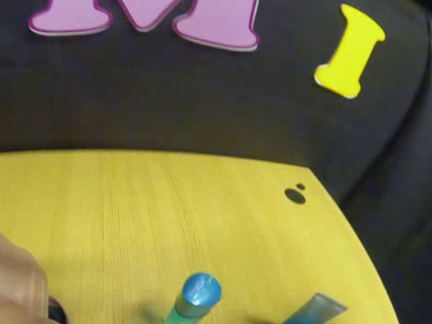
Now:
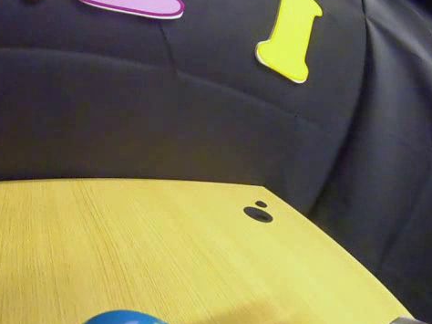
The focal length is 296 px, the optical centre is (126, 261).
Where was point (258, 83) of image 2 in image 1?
[313, 98]
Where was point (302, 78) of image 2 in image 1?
[353, 95]
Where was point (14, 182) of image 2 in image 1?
[117, 153]
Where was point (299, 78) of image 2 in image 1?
[351, 94]
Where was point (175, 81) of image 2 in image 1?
[246, 94]
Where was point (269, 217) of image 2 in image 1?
[303, 200]
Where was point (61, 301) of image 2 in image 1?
[157, 249]
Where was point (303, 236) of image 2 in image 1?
[327, 220]
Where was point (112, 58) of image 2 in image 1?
[200, 75]
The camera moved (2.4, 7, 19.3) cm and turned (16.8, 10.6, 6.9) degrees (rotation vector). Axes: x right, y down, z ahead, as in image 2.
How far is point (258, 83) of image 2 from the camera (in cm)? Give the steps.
Same point in image 1: (313, 98)
Lens distortion: too large to triangulate
Depth ≈ 37.5 cm
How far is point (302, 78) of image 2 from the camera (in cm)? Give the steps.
Same point in image 1: (353, 95)
Lens distortion: too large to triangulate
Depth ≈ 38.0 cm
